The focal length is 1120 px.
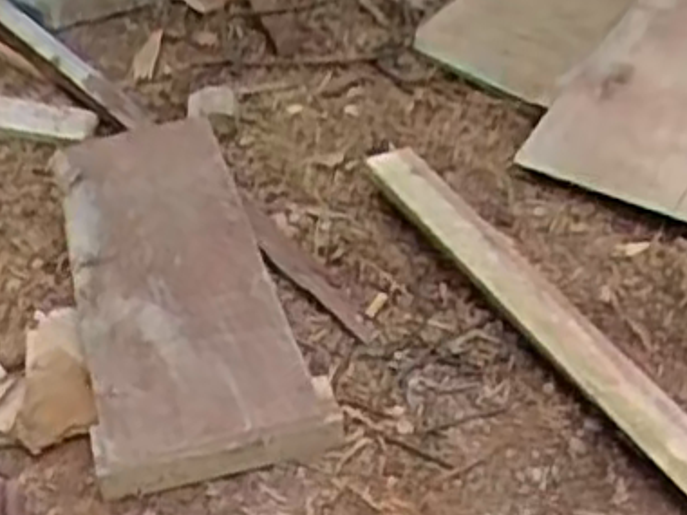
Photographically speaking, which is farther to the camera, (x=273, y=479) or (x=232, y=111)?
(x=232, y=111)

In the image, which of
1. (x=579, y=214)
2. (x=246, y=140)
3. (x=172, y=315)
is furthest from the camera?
(x=246, y=140)

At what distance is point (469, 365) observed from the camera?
1.068 m

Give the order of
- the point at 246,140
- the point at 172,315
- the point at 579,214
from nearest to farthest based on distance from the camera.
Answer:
1. the point at 172,315
2. the point at 579,214
3. the point at 246,140

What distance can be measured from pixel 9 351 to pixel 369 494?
1.410ft

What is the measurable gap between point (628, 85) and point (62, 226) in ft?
2.265

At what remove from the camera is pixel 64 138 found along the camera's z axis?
4.995 feet

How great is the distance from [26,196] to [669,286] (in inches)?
31.06

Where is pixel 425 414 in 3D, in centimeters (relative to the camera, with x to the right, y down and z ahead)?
(7.5, 14.3, 101.6)

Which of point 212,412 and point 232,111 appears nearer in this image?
point 212,412

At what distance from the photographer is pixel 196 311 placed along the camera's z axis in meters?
1.107

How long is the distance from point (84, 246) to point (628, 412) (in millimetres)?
603

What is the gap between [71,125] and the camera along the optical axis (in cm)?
154.1

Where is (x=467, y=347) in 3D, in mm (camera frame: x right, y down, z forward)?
(121, 88, 1088)

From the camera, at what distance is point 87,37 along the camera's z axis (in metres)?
1.830

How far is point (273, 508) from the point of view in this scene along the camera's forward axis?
3.098 feet

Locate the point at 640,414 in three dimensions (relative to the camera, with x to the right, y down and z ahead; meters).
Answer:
(0.250, 0.132, 0.937)

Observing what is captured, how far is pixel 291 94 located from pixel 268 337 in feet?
2.396

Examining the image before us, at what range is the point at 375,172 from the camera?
135.7cm

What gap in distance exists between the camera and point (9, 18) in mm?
1848

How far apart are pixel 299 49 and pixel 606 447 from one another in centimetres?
106.8

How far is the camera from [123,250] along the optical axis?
47.37 inches
